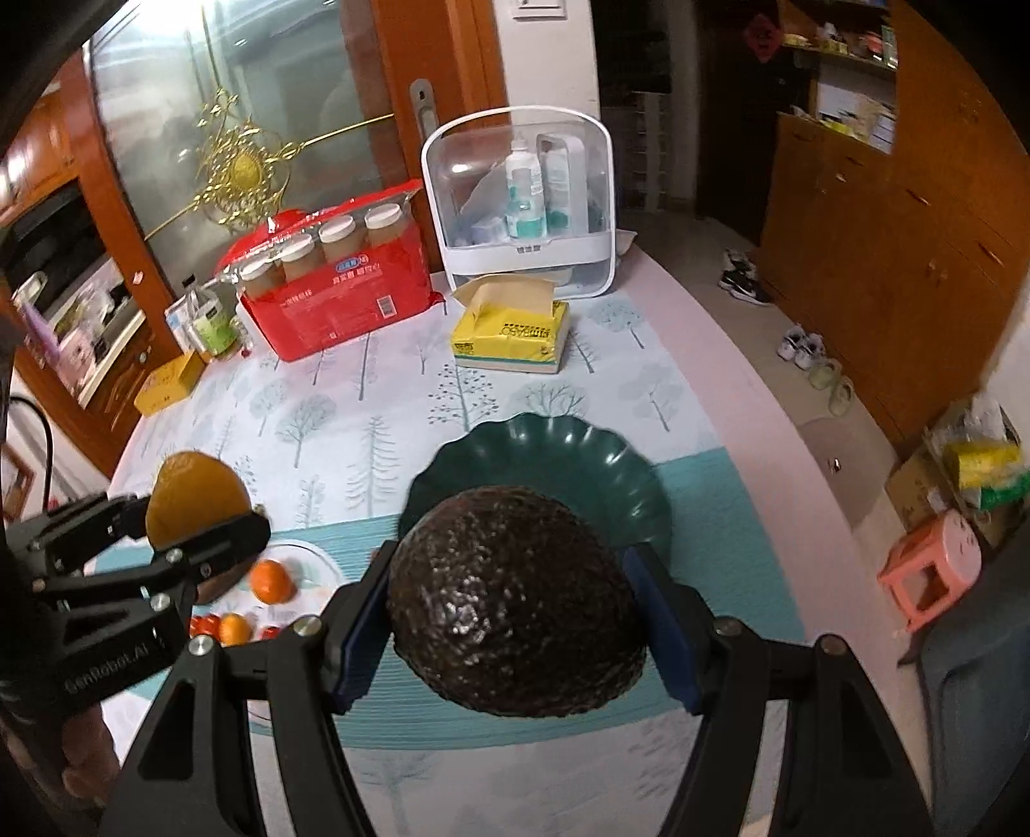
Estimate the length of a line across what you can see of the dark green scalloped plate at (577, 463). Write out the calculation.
Real span ≈ 22.7 cm
Opposite edges: (424, 470), (665, 495)
Span in the image = sqrt((665 - 424)^2 + (495 - 470)^2) = 242 px
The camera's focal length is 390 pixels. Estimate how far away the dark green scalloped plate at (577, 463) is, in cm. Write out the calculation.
Distance from the camera = focal length * real span / span in the image = 390 * 22.7 / 242 = 36.6 cm
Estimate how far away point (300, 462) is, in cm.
43.6
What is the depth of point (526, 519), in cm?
9.4
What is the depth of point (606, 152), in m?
0.39
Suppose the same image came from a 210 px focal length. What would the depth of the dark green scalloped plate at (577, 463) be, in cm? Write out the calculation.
Distance from the camera = focal length * real span / span in the image = 210 * 22.7 / 242 = 19.7 cm
